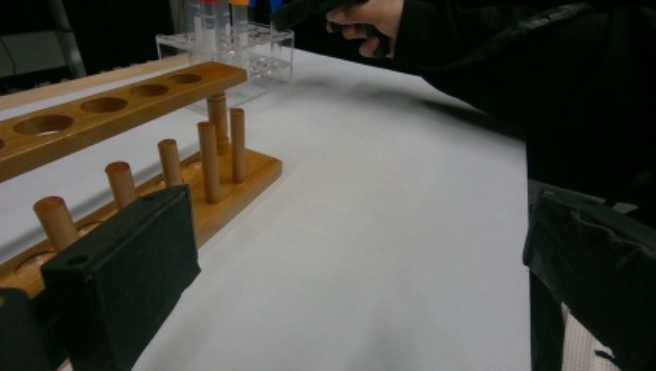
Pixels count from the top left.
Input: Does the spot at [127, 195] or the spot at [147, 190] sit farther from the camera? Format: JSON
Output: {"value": "spot at [147, 190]"}
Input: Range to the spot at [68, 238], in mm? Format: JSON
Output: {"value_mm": 139}
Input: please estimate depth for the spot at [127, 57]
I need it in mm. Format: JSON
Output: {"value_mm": 2226}
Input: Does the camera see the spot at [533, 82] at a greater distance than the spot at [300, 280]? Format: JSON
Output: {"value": true}
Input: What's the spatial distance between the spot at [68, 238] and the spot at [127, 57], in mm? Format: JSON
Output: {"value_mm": 2577}
